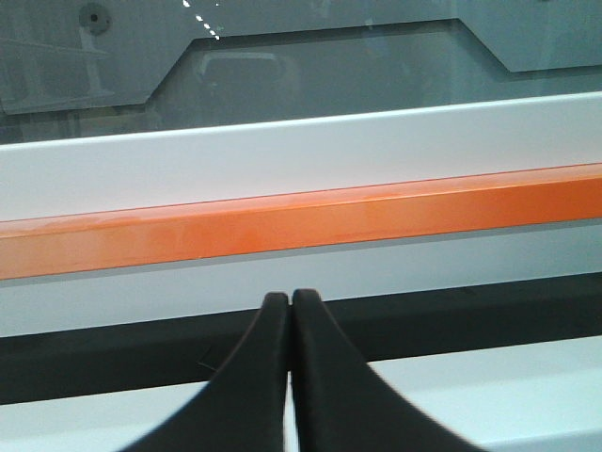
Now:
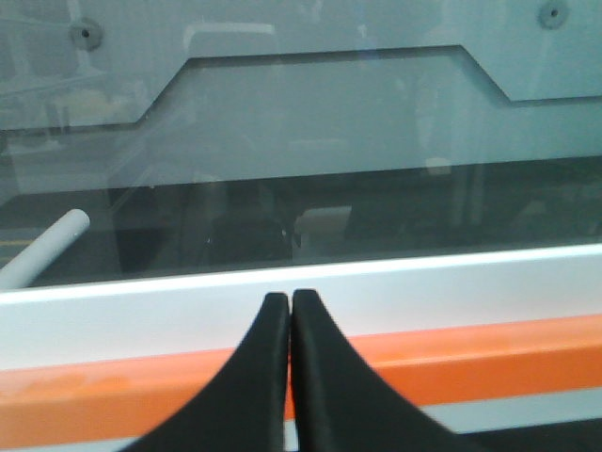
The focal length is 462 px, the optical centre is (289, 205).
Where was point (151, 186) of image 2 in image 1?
hidden
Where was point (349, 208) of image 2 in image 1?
hidden
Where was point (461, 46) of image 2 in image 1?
[458, 20]
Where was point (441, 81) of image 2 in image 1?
[440, 55]
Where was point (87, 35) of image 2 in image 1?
[95, 19]
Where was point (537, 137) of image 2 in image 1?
hidden
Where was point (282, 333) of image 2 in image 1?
on the gripper
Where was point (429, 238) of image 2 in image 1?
hidden
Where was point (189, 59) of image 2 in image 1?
[194, 40]
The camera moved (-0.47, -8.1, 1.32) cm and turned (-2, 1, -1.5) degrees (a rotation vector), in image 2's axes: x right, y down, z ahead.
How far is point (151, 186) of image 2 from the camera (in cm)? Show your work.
Match in image 1: hidden, so can't triangulate
Depth by eye ≈ 93.2 cm
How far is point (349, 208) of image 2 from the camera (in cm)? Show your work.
Match in image 1: hidden, so can't triangulate
Depth by eye ≈ 75.7 cm
